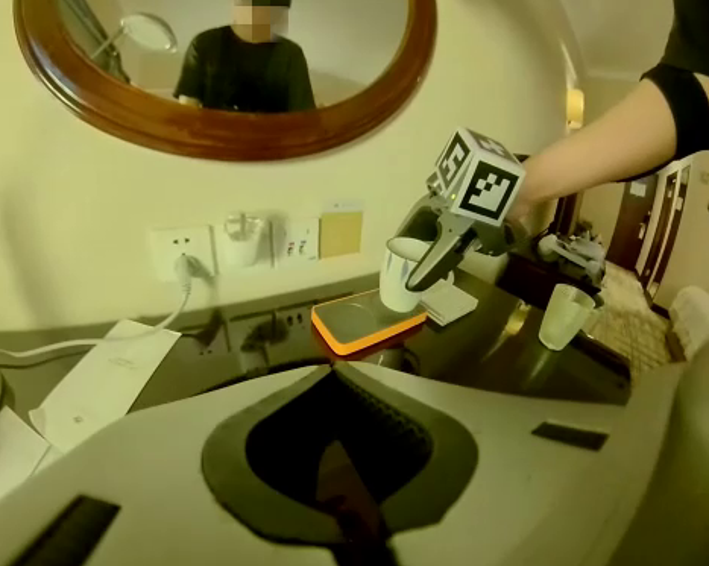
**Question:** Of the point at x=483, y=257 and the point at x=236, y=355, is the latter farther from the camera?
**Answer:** Nope

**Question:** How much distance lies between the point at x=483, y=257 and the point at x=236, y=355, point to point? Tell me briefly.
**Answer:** Approximately 1.000 m.

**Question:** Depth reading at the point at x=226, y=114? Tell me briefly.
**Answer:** Maybe 0.230 m.

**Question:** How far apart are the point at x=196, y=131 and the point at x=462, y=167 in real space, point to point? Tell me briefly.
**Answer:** ~0.323 m

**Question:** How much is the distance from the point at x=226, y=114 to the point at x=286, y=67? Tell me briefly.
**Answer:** Around 0.122 m, point to point.

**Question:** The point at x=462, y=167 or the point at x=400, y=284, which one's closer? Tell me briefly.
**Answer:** The point at x=462, y=167 is in front.

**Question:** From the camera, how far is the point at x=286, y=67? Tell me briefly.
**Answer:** Close to 0.244 m.

